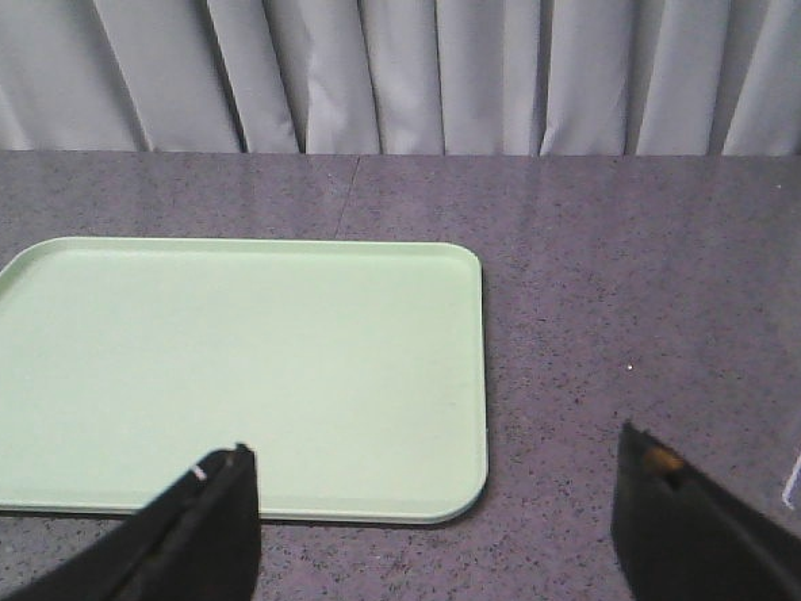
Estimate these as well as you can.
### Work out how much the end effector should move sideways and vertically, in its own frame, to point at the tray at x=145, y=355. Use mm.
Left by 193 mm and down by 120 mm

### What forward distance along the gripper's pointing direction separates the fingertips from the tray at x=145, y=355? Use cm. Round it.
32 cm

